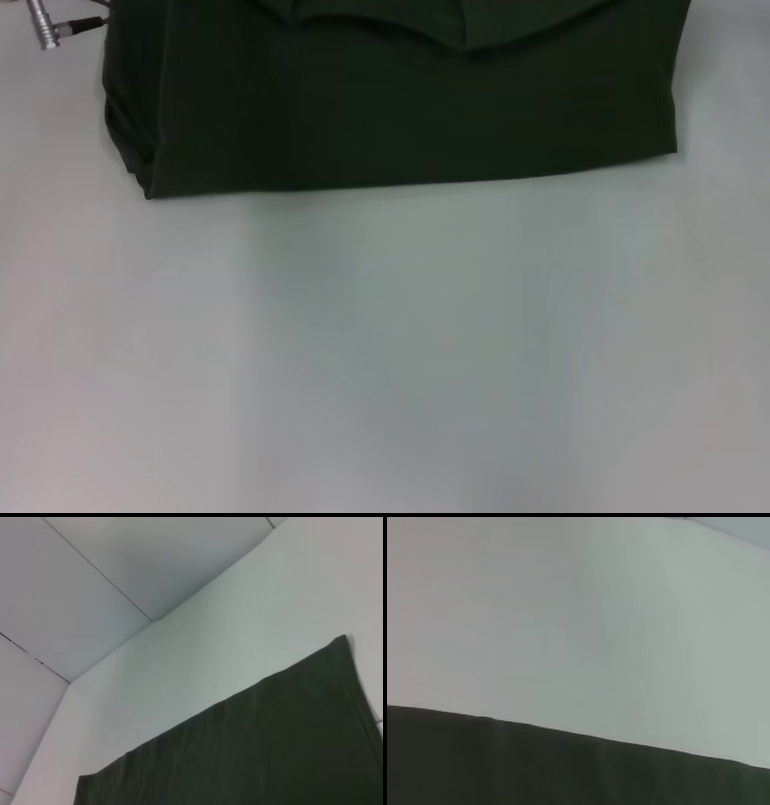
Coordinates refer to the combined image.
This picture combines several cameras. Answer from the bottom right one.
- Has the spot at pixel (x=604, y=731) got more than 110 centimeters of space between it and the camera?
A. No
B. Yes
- A. No
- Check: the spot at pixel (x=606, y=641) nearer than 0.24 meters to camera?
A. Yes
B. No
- B. No
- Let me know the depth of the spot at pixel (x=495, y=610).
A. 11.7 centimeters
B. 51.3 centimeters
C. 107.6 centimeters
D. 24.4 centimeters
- B. 51.3 centimeters
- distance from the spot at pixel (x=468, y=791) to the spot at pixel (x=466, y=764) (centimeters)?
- 1.6 centimeters
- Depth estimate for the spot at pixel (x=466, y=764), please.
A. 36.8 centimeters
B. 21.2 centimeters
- A. 36.8 centimeters
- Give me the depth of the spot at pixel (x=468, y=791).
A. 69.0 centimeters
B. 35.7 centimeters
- B. 35.7 centimeters
